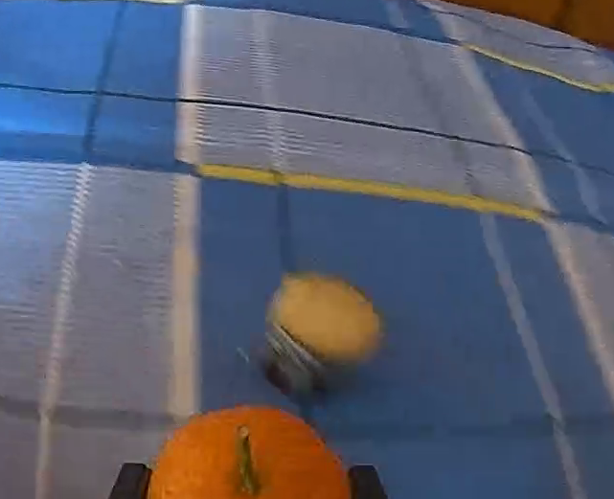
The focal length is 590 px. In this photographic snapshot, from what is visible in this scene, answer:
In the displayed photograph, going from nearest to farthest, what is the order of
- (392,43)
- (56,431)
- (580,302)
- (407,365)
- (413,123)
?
(56,431)
(407,365)
(580,302)
(413,123)
(392,43)

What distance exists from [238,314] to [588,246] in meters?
0.184

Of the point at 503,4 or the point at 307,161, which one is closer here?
the point at 307,161

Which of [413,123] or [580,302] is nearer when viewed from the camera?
[580,302]

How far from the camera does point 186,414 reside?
0.165m

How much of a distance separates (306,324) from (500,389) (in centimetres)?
8.3

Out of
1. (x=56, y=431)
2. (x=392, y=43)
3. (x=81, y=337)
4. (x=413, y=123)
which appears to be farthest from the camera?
(x=392, y=43)

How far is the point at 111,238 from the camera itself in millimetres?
201

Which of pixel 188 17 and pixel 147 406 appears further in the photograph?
pixel 188 17

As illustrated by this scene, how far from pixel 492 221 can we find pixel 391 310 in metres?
0.082

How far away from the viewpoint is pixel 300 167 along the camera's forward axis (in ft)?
0.825

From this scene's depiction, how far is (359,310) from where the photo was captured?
17.9cm

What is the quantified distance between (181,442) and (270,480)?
0.059 ft

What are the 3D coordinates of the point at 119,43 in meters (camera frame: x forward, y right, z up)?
(0.285, -0.095, 0.110)

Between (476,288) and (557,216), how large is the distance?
83mm

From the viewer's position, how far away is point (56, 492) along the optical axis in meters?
0.136

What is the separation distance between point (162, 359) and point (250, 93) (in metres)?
0.153

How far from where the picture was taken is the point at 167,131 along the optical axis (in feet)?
0.806

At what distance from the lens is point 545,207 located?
0.282 m

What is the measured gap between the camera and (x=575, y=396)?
208 millimetres

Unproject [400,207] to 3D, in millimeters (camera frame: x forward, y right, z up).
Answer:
(251, 40, 18)

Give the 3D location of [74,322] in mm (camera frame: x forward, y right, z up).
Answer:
(175, -73, -22)

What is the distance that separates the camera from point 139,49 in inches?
11.24
